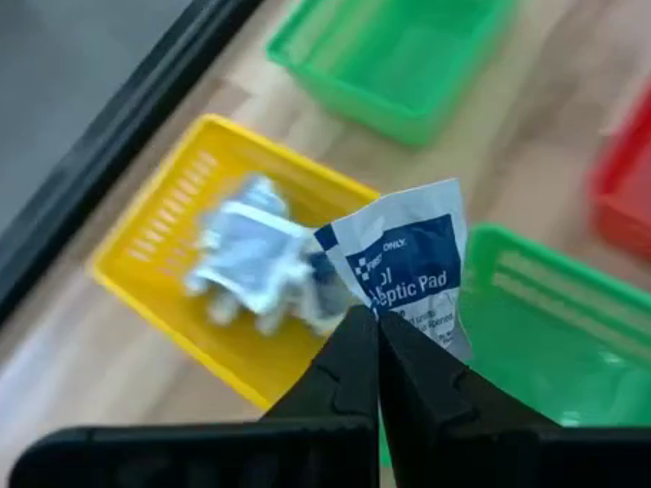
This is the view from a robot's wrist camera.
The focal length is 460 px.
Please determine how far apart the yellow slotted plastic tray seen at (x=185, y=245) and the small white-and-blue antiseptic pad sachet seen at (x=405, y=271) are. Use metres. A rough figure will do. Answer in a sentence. The estimated distance from the small white-and-blue antiseptic pad sachet seen at (x=405, y=271) to the yellow slotted plastic tray seen at (x=185, y=245) is 0.21 metres.
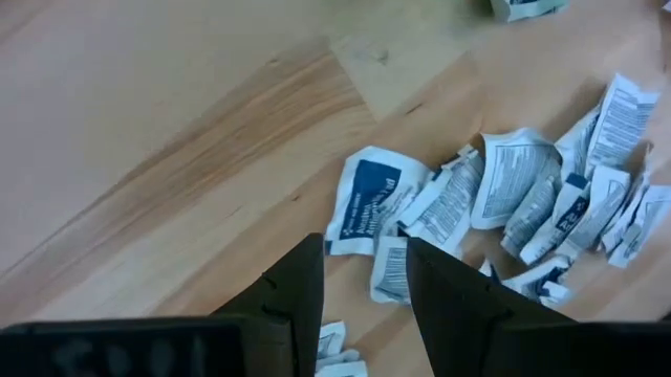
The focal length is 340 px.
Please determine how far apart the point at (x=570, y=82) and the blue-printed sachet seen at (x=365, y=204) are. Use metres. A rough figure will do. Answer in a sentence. The estimated distance from the blue-printed sachet seen at (x=365, y=204) to the point at (x=570, y=82) is 0.11 metres.
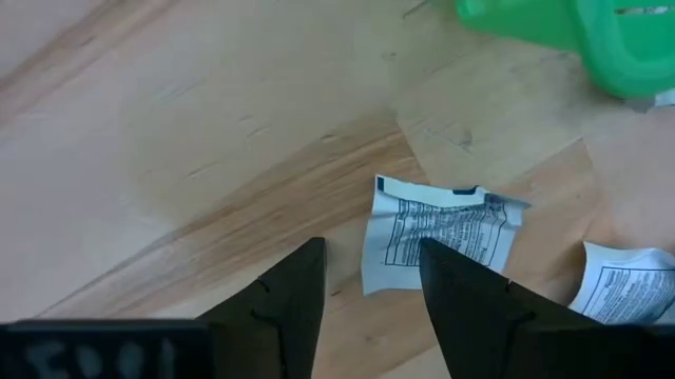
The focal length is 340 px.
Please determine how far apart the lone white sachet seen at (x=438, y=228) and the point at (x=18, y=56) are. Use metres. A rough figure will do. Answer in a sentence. The estimated distance from the point at (x=18, y=56) to the lone white sachet seen at (x=438, y=228) is 0.12 metres.
